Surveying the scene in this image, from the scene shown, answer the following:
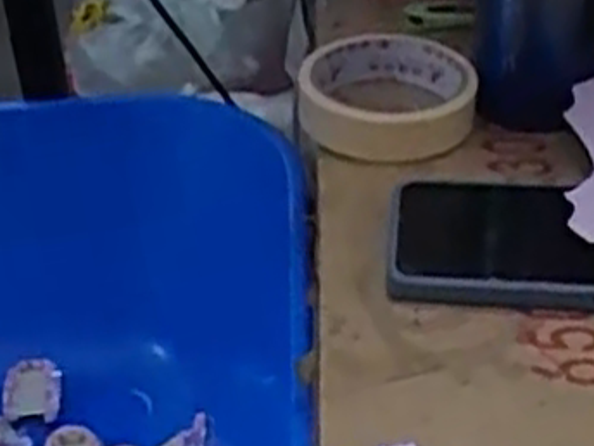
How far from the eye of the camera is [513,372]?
482mm

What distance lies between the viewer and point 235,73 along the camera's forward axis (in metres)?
1.377

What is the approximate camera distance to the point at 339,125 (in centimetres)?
60.8

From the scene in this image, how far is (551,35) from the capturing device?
0.607m

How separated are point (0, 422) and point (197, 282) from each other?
25.0 centimetres

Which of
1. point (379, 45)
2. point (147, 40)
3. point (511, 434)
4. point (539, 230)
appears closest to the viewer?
point (511, 434)

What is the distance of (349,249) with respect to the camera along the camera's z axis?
1.734 feet

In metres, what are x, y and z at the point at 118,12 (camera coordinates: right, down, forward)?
(-0.213, -0.251, 1.408)

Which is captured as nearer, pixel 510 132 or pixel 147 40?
pixel 510 132

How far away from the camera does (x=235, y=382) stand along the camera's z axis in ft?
2.574

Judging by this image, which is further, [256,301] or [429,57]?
[256,301]

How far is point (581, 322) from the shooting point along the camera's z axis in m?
0.504

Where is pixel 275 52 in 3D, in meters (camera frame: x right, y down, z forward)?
(-0.024, -0.191, 1.337)

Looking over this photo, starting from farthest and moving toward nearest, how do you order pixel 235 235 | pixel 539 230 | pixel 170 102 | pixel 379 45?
1. pixel 235 235
2. pixel 170 102
3. pixel 379 45
4. pixel 539 230

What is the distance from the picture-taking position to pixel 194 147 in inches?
33.45

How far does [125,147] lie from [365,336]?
0.381m

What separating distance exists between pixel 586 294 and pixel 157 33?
87.8 cm

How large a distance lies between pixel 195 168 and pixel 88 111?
105 mm

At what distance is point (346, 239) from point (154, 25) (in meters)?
0.812

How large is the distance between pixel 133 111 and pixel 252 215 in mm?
165

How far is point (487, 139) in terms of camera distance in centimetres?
61.8

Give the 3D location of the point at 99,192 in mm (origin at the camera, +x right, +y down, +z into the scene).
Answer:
(-148, -23, 882)

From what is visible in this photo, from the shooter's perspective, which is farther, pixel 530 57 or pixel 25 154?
pixel 25 154
